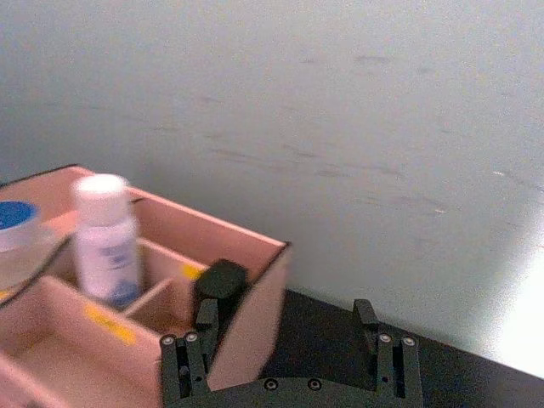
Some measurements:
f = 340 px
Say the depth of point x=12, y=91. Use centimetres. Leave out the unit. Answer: 50.9
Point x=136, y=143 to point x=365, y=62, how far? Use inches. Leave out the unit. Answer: 12.5
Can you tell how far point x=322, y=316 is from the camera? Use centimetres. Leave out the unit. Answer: 40.9
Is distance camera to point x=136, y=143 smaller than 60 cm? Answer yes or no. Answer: Yes.
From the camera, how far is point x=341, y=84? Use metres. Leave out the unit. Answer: 0.342
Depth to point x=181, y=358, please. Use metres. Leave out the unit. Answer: 0.132
